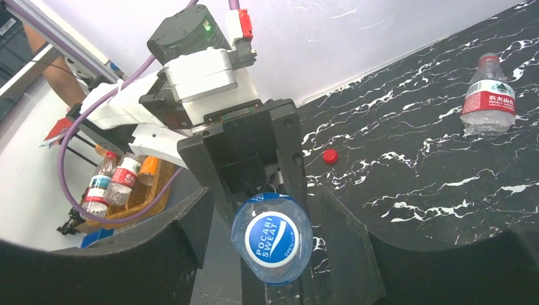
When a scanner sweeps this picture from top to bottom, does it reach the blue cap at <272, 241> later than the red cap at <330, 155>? Yes
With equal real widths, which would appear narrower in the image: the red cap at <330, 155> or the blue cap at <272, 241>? The red cap
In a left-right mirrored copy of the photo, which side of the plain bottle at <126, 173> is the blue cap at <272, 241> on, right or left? Left
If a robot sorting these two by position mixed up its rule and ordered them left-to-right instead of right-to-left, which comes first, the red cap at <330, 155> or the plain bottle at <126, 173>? The plain bottle
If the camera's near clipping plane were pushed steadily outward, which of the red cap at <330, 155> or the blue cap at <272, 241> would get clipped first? The blue cap
